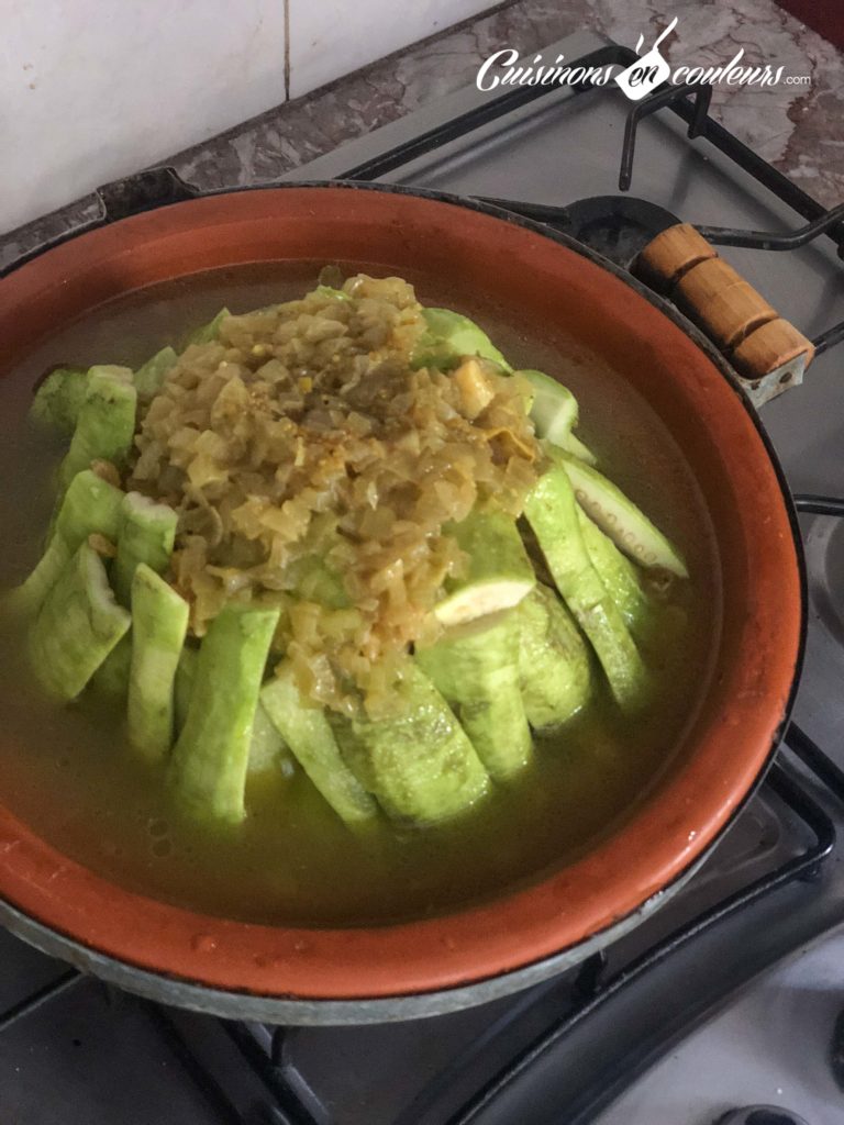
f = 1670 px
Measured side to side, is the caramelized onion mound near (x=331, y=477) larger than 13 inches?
no
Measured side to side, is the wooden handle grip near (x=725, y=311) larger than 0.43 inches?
yes
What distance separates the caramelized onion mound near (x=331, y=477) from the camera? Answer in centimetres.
57.1 centimetres
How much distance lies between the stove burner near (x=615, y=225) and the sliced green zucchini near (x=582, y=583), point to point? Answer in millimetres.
272 millimetres
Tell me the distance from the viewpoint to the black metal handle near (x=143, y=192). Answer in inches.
27.7 inches
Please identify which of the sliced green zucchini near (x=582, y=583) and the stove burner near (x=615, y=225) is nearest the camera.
the sliced green zucchini
